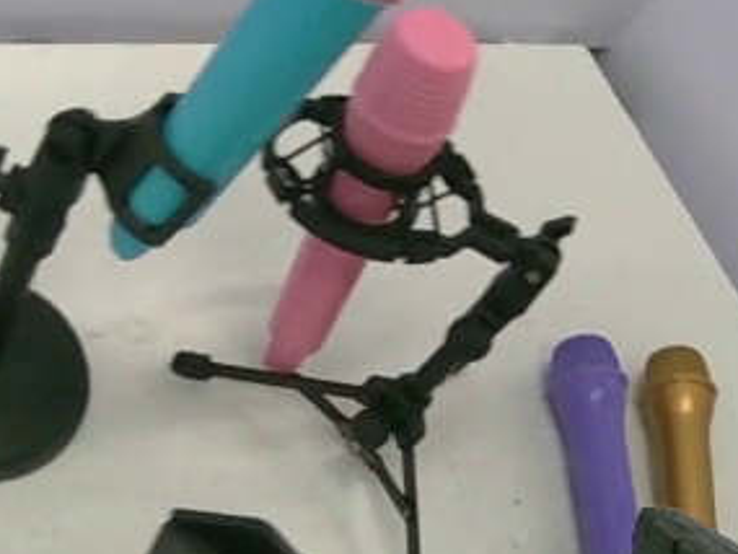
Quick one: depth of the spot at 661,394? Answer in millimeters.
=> 745 millimeters
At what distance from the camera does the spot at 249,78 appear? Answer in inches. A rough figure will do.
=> 15 inches
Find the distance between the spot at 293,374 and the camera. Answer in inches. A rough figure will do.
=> 24 inches
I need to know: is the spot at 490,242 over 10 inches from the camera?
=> yes
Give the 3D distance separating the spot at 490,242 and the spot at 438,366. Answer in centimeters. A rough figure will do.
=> 9 centimeters
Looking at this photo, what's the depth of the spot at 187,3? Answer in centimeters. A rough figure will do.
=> 75 centimeters
